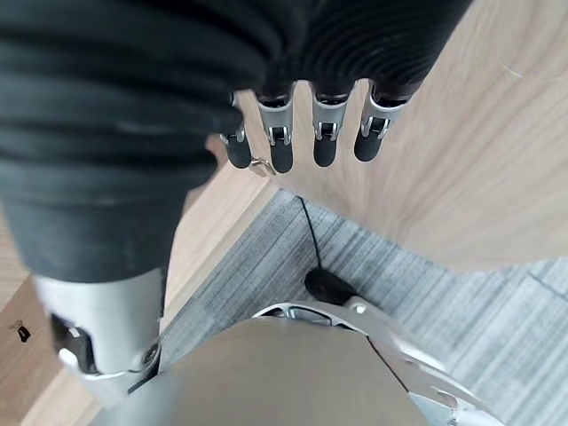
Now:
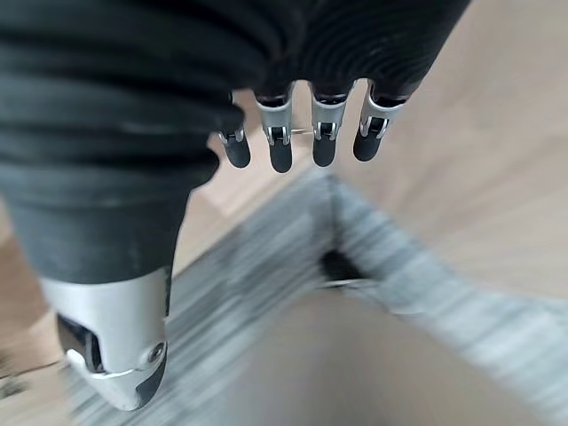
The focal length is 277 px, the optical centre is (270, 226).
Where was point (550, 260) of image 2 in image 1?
[503, 230]
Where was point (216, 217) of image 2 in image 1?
[195, 260]
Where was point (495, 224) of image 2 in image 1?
[445, 209]
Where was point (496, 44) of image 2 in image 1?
hidden
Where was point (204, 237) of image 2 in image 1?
[188, 282]
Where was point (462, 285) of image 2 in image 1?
[444, 272]
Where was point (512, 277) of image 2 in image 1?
[481, 254]
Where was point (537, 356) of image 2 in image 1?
[533, 324]
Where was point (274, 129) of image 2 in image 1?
on the gripper
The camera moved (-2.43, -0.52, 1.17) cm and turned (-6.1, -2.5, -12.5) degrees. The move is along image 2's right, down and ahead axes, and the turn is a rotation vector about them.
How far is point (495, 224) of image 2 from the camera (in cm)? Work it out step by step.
Same point in image 1: (445, 209)
Lens distortion: small
Corrected for the turn = (445, 209) rotated by (6.1, 2.5, 12.5) degrees = (466, 220)
Shift in x = 466 − 495 = -29 px
Pixels from centre = 466 − 270 = 196 px
Depth = (focal length × move right − pixels from centre × move ahead) / shift = (277 × (-2.43) − 196 × 1.17) / (-29) = (-673.11 − 229.32) / (-29) = -902.43 / (-29) = 31.1 cm
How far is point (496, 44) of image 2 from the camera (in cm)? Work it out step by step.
Same point in image 1: hidden, so can't triangulate
Depth ≈ 15.1 cm
